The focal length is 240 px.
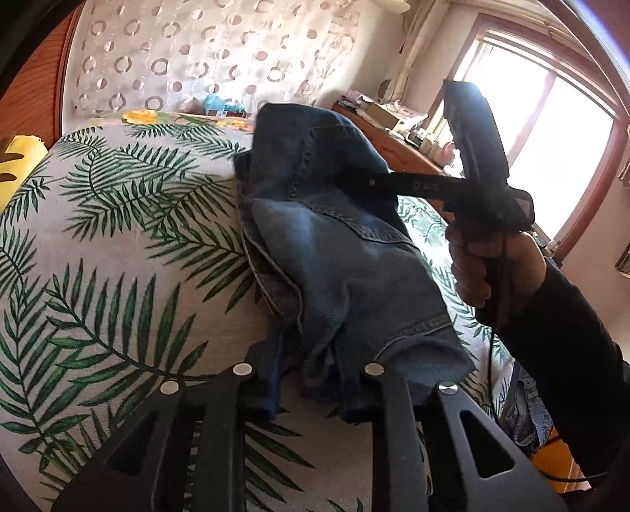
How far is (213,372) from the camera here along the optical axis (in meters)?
0.108

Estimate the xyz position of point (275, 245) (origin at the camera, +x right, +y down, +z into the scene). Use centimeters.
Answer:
(-2.1, -1.2, 14.9)

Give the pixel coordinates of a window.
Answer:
[551,138]

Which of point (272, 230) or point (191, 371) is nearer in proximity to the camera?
point (191, 371)

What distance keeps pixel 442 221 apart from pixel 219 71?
71.36 inches

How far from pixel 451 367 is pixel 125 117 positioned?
4.326ft

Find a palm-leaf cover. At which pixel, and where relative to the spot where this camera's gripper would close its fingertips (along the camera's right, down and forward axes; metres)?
[118, 244], offset (-0.129, -0.048, -0.002)

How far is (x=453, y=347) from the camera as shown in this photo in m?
0.122

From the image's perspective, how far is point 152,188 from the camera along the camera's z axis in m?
0.177

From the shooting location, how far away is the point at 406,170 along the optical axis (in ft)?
4.541

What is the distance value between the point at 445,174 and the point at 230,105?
1.562m

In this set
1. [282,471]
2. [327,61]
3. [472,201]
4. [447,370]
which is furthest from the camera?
[327,61]

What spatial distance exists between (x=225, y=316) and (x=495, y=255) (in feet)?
0.666

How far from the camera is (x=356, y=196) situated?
0.681 feet

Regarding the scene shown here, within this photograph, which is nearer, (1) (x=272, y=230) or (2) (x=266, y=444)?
(2) (x=266, y=444)

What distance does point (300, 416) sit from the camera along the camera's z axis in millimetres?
108

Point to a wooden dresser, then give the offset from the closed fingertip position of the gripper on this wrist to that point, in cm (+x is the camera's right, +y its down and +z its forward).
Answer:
(399,156), offset (58.7, -73.8, 127.9)

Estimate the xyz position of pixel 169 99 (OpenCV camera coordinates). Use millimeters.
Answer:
(-1011, -1193, 1256)

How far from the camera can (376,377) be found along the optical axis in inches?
2.95

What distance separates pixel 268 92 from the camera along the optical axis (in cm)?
154.6
